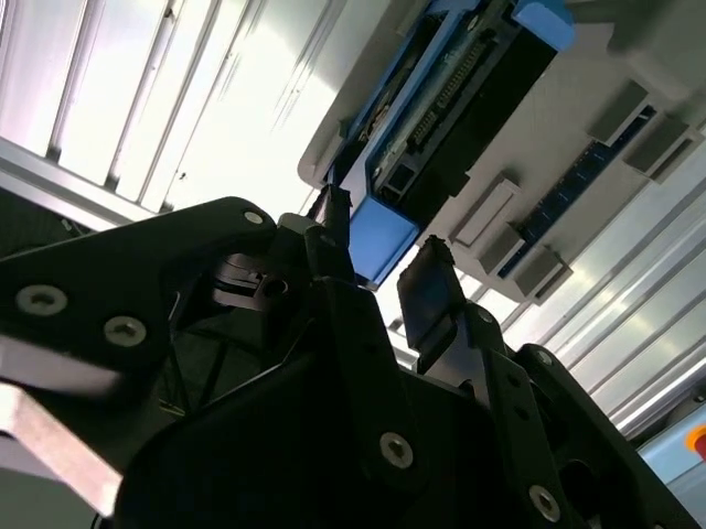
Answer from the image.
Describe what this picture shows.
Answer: A black two-fingered gripper is seen close up in front of a grey fixture with blue parts, on a ridged metallic surface.
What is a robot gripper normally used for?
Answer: It is used to grasp, hold and move objects.
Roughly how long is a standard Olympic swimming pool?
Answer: An Olympic swimming pool is 50 metres long.
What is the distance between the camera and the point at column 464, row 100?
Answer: approximately 131 millimeters
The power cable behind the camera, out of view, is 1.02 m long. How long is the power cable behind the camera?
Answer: 1.02 m
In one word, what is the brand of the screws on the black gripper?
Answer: Unknown
